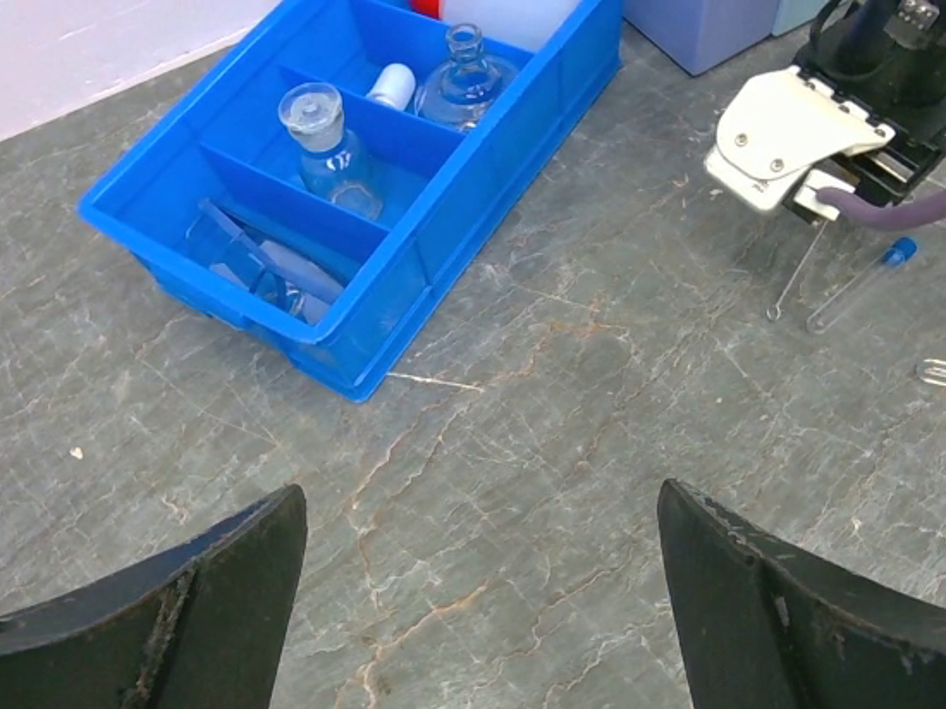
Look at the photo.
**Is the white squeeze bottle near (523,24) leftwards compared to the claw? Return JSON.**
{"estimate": false}

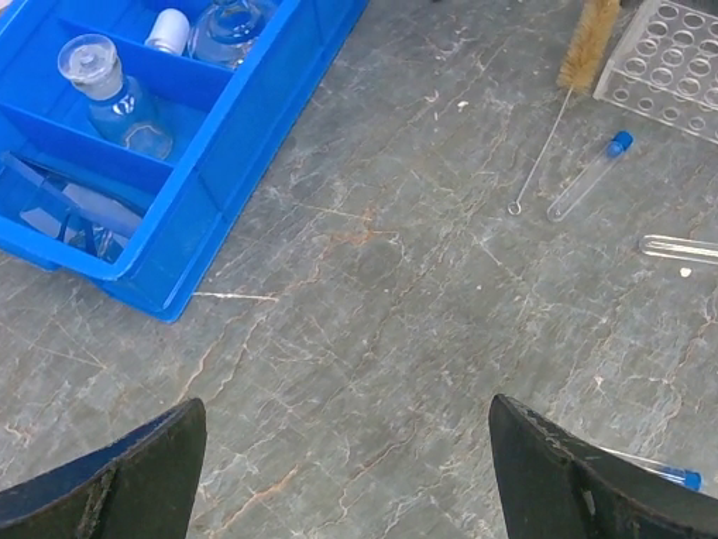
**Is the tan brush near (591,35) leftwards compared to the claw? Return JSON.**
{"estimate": false}

